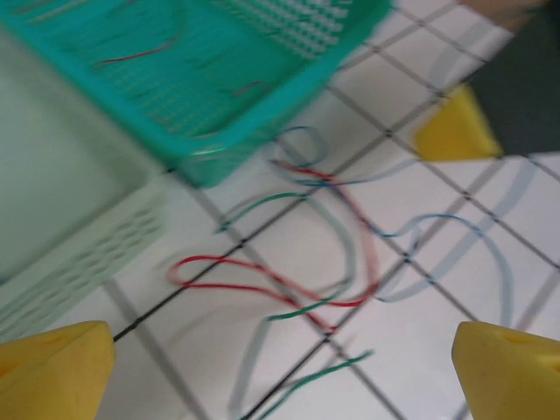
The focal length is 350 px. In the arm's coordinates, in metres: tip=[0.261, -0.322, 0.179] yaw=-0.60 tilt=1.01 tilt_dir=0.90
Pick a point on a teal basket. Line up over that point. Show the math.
Teal basket: pixel (205, 78)
Where the gripper would land: (253, 388)
Error right in the picture ≈ -0.068 m
Error up in the picture ≈ 0.301 m
Picture right, in the arm's axes = (cos(yaw), sin(yaw)) = (cos(-0.60), sin(-0.60)) = (0.825, -0.565)
Picture up, in the arm's axes = (-sin(yaw), cos(yaw)) = (0.565, 0.825)
Move = error right × picture right + error up × picture up = -0.068 × (0.825, -0.565) + 0.301 × (0.565, 0.825) = (0.114, 0.287) m
Goal = tip + move = (0.261, -0.322) + (0.114, 0.287) = (0.375, -0.035) m
Distance to move = √(0.114² + 0.287²) = 0.309 m
Lined up to begin with (within 0.02 m)? 0.309 ≥ 0.02, so no
